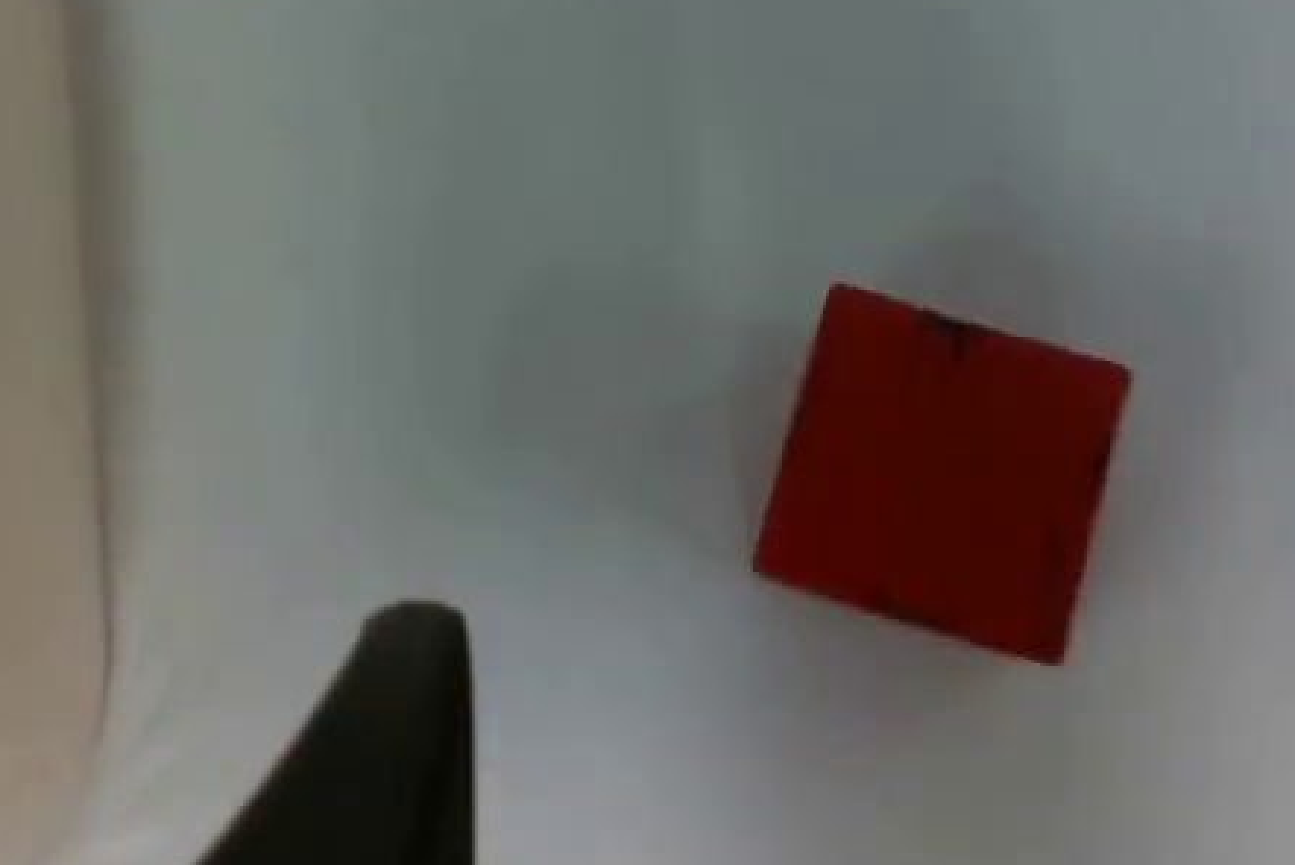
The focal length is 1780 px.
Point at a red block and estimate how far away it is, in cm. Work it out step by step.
Position in the image: (944, 476)
Opposite edges: (789, 430), (1093, 517)
Apparent span = √((1093 - 789)² + (517 - 430)²) = 316 px
True span ≈ 4.8 cm
Distance from the camera = focal length × true span / apparent span = 1780 × 4.8 / 316 = 27.0 cm
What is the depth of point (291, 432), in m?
0.346
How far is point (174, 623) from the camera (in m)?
0.340
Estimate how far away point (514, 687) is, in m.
0.330
